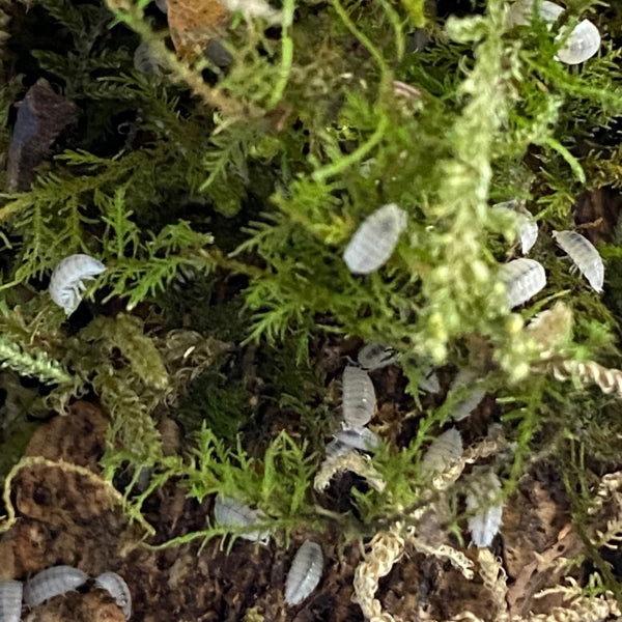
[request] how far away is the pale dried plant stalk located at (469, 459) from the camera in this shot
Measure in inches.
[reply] ~6.1 inches
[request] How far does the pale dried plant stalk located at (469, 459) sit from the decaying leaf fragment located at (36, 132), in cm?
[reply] ~6.6 centimeters
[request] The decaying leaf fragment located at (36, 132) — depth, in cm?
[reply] ~15.1 centimeters
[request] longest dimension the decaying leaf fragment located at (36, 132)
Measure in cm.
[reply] ~1.3 centimeters
